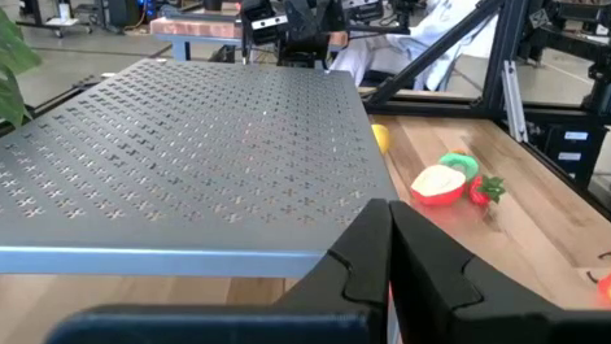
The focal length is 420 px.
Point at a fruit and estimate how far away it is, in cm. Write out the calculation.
Pixel: (439, 184)
Edges: (411, 184), (463, 184)
Apparent size = 463 - 411 = 52 px
Physical size: about 6.0 cm
Distance from the camera = focal length * physical size / apparent size = 420 * 6.0 / 52 = 48.5 cm
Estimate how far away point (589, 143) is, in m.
0.886
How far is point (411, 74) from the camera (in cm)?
78.2
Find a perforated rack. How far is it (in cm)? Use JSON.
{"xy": [57, 200], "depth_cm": 19.0}
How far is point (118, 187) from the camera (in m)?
0.205
